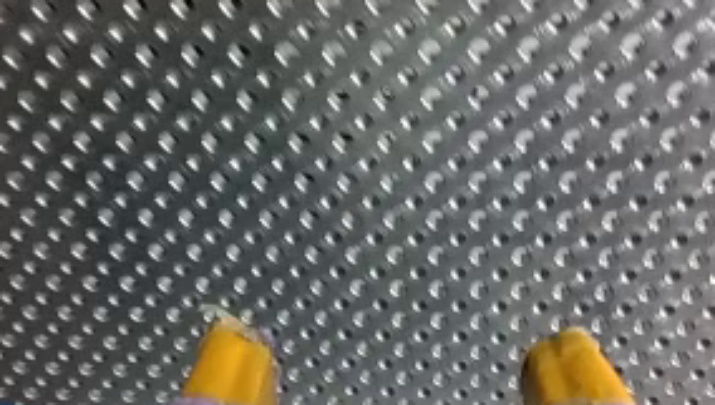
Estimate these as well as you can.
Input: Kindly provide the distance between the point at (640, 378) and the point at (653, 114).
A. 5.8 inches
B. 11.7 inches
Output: A
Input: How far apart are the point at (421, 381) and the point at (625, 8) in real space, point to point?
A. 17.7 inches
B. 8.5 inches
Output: B
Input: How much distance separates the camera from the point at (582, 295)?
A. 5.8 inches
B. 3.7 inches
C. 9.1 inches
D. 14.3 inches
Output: D
